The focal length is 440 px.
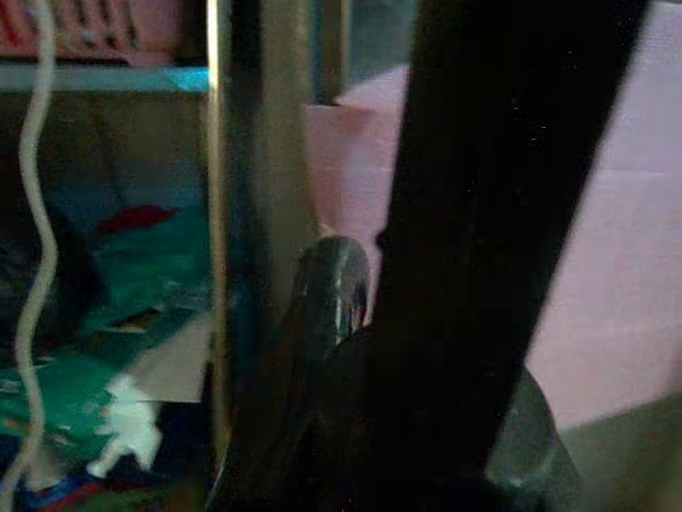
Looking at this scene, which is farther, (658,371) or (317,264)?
(658,371)

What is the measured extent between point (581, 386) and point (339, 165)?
37.6 centimetres

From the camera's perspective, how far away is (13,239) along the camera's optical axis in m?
0.54

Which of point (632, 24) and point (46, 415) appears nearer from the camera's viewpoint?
point (632, 24)

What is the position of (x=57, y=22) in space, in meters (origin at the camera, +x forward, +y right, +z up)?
(0.414, -0.279, 0.225)

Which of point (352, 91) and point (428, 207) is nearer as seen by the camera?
point (428, 207)

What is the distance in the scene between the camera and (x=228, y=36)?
458 mm

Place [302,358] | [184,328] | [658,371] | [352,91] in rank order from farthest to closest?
[184,328]
[658,371]
[352,91]
[302,358]

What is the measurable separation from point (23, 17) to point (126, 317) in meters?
0.37

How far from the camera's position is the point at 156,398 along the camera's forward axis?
0.52 meters

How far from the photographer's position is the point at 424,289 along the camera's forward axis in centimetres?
5.4

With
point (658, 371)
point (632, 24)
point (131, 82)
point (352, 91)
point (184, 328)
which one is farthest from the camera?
point (184, 328)

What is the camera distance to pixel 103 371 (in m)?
0.53

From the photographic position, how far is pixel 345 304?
7.9 centimetres

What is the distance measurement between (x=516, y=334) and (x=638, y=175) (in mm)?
402

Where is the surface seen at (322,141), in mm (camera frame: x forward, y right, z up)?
(286, -15, 75)

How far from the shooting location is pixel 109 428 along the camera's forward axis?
1.586ft

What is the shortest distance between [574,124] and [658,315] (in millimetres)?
536

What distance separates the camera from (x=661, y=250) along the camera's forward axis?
1.380ft

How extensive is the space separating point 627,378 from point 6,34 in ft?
2.45

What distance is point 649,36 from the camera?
1.055ft

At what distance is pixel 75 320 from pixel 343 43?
0.52 meters

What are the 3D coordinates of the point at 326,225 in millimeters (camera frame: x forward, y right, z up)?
(313, -13, 21)
